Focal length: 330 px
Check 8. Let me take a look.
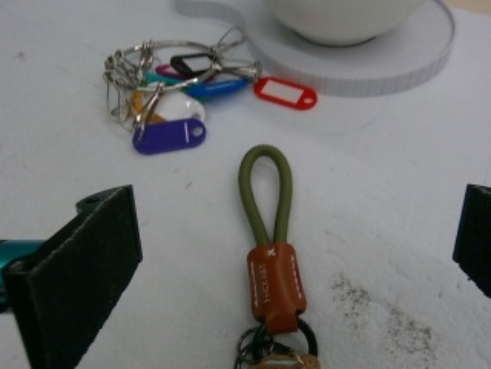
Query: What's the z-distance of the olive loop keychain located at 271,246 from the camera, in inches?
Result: About 6.2 inches.
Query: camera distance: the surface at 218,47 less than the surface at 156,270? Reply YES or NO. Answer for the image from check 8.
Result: NO.
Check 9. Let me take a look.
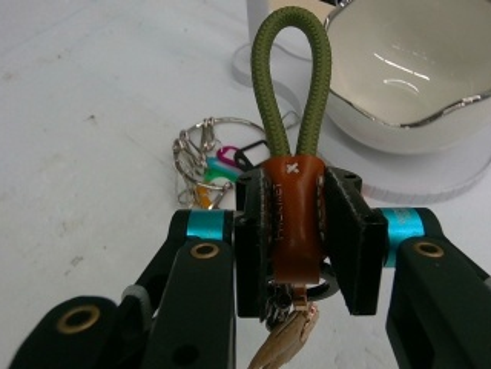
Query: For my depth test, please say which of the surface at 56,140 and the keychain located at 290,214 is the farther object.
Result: The surface at 56,140 is deeper.
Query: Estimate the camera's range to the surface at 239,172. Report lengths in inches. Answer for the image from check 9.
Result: Its depth is about 10.5 inches.
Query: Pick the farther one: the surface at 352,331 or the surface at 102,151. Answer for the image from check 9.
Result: It's the surface at 102,151.
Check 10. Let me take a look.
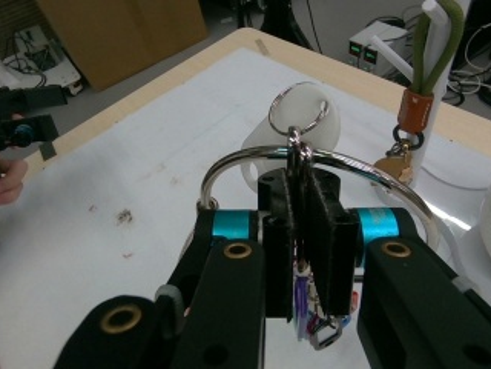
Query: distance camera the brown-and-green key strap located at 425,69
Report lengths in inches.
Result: About 9.2 inches from the camera.
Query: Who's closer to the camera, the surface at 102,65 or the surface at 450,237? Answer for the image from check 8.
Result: It's the surface at 450,237.
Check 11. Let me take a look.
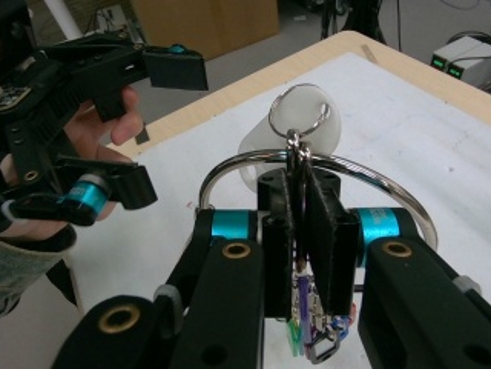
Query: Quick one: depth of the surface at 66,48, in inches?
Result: I'd say 8.0 inches.
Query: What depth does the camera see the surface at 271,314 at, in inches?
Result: Roughly 3.2 inches from the viewpoint.
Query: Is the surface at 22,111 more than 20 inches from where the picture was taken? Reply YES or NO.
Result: NO.
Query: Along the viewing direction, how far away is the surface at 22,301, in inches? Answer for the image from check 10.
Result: Close to 14.2 inches.
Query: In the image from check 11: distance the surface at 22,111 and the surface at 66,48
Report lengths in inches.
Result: Somewhere around 2.3 inches.
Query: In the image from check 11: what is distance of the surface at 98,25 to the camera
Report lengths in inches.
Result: I'd estimate 76.5 inches.
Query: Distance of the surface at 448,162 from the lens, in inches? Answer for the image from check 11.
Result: Roughly 14.8 inches.
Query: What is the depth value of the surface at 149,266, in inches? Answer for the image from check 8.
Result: It's roughly 6.7 inches from the lens.
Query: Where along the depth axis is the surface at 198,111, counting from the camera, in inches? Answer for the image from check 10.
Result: The camera is 20.1 inches from the surface at 198,111.
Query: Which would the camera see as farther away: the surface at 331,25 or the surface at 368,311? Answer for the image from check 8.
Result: Farther: the surface at 331,25
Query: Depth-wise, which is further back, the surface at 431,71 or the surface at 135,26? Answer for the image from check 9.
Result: The surface at 135,26 lies farther out.
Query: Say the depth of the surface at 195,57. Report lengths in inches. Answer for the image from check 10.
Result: Estimated at 25.7 inches.
